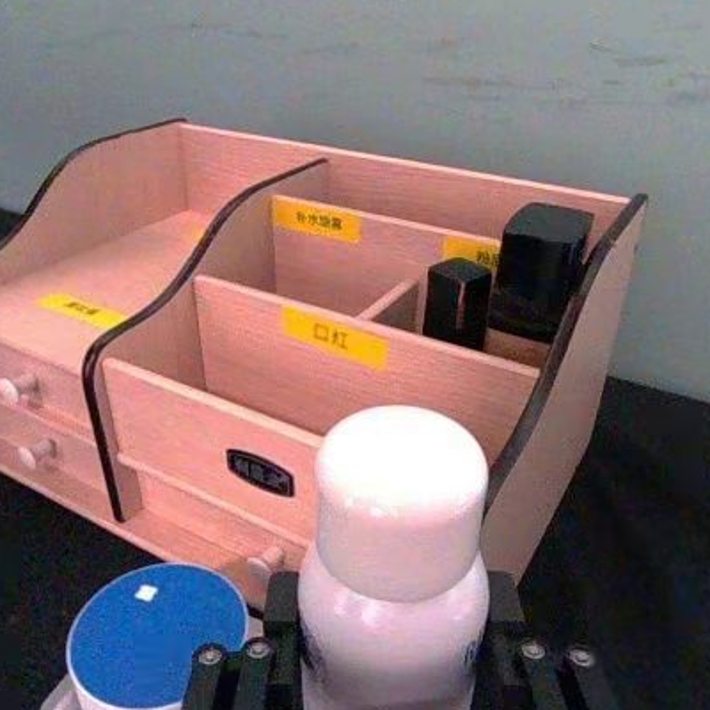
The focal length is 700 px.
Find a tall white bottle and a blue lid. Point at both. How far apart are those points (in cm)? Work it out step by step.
Tall white bottle: pixel (391, 577), depth ≈ 12.9 cm
Blue lid: pixel (139, 631), depth ≈ 21.1 cm
Difference in the image plane ≈ 8.2 cm
Depth difference = 21.1 - 12.9 = 8.2 cm
Straight-line distance = sqrt(difference in the image plane^2 + depth difference^2) = sqrt(8.2^2 + 8.2^2) = 11.6 cm
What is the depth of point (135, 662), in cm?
20.1
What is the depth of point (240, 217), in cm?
32.7
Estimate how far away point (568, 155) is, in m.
0.40
